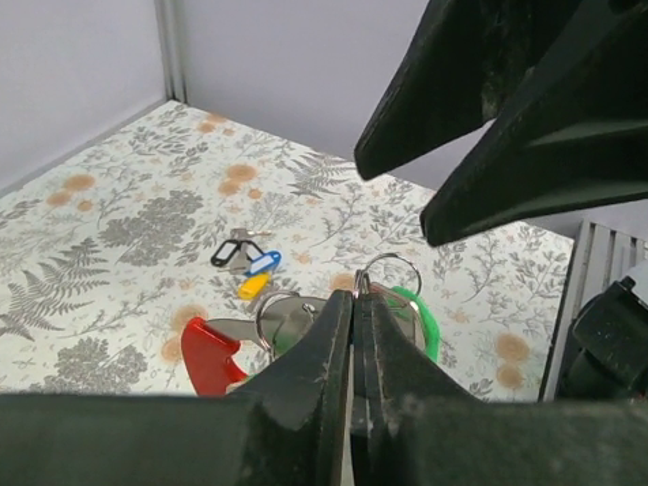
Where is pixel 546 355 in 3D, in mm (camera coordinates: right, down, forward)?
(250, 127, 575)

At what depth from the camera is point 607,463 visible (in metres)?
0.030

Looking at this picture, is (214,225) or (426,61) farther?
(214,225)

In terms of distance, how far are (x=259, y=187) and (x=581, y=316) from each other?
473mm

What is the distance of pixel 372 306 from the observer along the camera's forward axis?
0.420 ft

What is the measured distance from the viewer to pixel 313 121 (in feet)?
2.927

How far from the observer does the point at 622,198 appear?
153 millimetres

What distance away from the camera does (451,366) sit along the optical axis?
0.557 metres

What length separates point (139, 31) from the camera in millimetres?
871

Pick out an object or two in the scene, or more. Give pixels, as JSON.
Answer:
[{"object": "thin silvery wire ring", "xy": [391, 270]}]

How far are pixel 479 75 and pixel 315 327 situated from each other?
0.122 metres

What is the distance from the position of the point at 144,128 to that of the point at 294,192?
0.290 meters

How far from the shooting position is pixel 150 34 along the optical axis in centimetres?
89.5

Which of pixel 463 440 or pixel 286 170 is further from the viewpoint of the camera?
pixel 286 170

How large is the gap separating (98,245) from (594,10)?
63.9 cm

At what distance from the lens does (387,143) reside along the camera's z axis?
0.187 meters

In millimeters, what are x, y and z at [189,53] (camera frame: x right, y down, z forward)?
(-232, -329, 933)

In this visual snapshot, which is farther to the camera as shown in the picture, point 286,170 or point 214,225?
point 286,170
